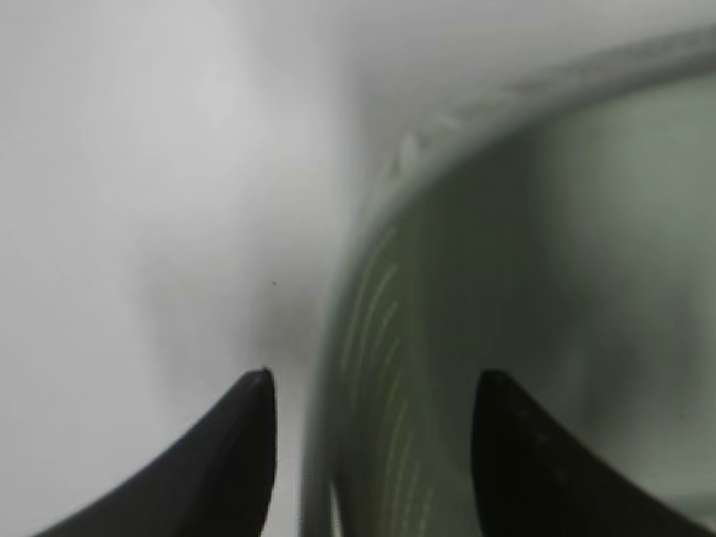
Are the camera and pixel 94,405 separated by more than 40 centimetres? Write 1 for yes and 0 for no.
0

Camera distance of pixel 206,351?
16.2 centimetres.

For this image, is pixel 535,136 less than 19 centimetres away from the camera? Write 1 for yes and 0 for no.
1

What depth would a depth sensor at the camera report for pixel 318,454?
17.2 centimetres.

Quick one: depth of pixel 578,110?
13.8 centimetres.

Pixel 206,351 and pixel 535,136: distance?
10.0 centimetres.

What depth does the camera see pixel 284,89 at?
13.9 centimetres.

